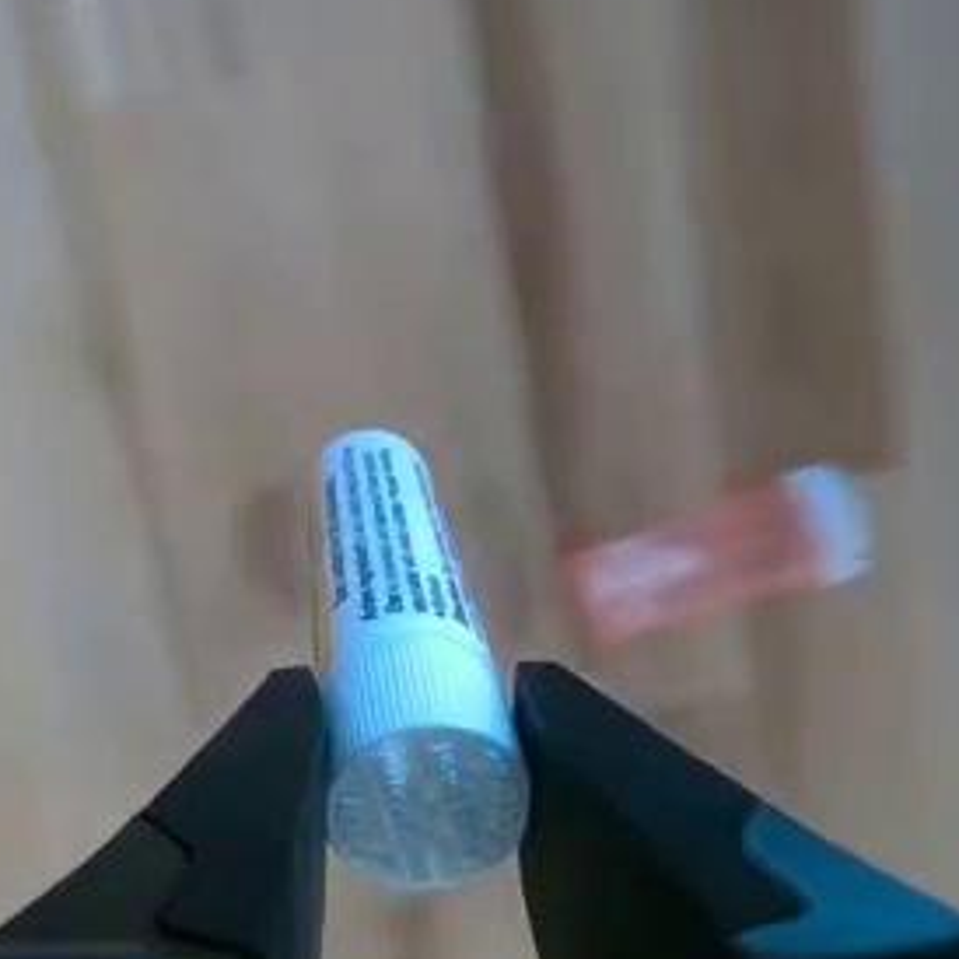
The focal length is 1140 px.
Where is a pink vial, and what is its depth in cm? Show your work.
Location: (708, 561)
Endpoints: (571, 598), (870, 511)
Size in the image = sqrt((870 - 571)**2 + (598 - 511)**2) = 311 px
Physical size ~ 7.5 cm
Depth = focal length * physical size / size in the image = 1140 * 7.5 / 311 = 27.5 cm
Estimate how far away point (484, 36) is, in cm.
25.2
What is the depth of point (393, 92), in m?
0.26
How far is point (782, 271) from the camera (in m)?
0.26
